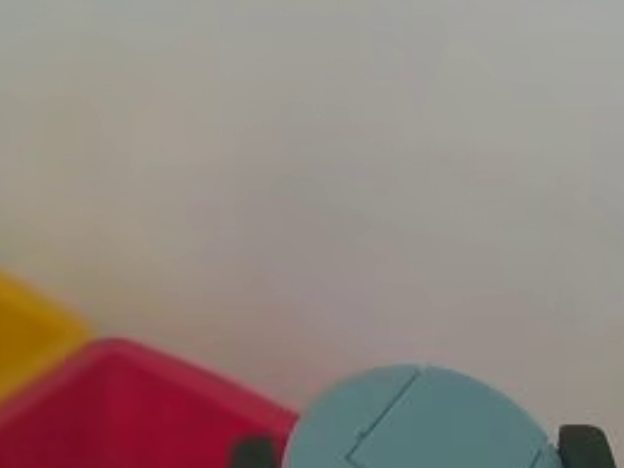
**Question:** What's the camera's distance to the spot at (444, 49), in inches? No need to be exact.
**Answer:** Around 15 in.

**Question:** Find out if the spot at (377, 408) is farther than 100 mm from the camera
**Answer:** Yes.

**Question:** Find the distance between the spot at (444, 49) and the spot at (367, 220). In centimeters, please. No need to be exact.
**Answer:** Around 8 cm.

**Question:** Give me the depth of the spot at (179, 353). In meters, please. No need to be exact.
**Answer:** Around 0.49 m.

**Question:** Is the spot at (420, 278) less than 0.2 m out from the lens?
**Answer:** No.

